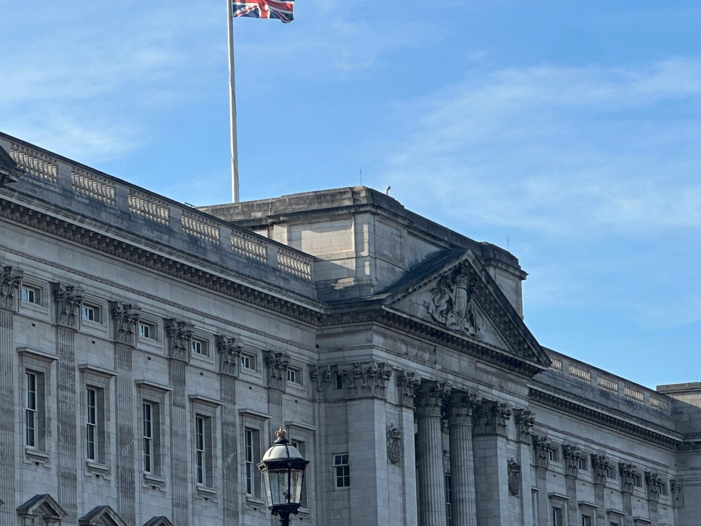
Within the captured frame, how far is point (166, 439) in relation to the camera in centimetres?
7531

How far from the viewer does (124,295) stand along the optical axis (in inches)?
2898

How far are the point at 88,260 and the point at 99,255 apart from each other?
0.66m

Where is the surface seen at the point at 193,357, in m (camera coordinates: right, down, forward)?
(-5.30, 3.20, 77.82)

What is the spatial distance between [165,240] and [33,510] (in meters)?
12.8

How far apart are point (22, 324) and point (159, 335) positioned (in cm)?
843

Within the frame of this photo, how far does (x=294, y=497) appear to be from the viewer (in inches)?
1505

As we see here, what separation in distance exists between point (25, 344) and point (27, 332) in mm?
432

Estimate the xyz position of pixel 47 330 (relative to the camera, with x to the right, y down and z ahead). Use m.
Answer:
(-9.13, 2.04, 69.48)

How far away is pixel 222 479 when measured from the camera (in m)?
78.7

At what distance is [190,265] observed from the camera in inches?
3005

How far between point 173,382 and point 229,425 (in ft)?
13.4

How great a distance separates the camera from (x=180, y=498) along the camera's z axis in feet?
249

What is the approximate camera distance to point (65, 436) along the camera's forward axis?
6963 cm

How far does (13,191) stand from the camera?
66715 mm

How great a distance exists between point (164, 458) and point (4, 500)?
1027 cm

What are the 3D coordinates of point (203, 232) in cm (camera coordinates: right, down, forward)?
(-506, -105, 7967)

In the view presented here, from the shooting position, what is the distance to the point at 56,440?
68935 millimetres
